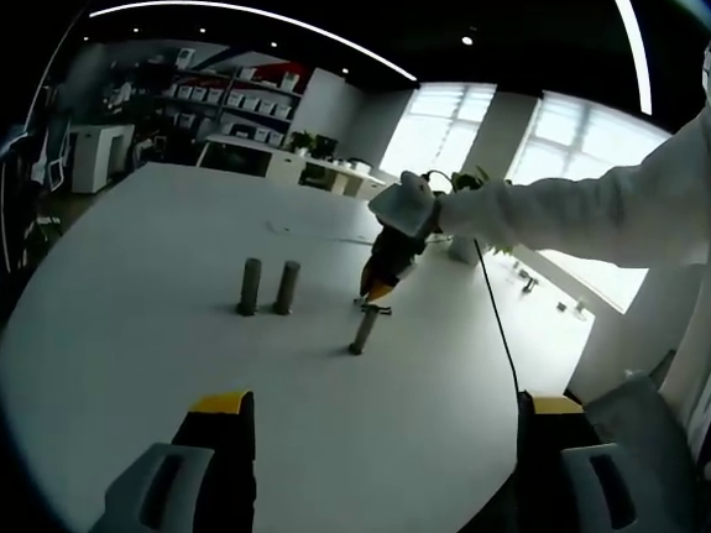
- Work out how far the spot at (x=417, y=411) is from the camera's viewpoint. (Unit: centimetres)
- 23.8 centimetres, roughly.
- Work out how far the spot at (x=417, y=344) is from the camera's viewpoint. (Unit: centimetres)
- 35.1 centimetres, roughly.
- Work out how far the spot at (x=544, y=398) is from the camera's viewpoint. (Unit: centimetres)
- 7.6 centimetres, roughly.
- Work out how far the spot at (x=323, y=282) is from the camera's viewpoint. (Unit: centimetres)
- 42.0 centimetres, roughly.
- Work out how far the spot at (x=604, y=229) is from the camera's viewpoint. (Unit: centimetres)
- 20.7 centimetres, roughly.
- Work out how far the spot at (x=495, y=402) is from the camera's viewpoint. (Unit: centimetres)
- 27.7 centimetres, roughly.
